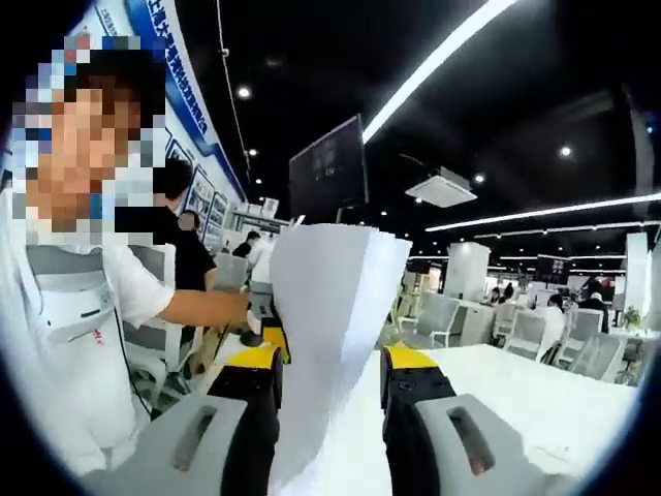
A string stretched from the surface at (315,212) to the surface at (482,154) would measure 284 centimeters.
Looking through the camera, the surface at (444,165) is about 293 centimeters away.
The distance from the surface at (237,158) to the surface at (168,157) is 261 centimeters.
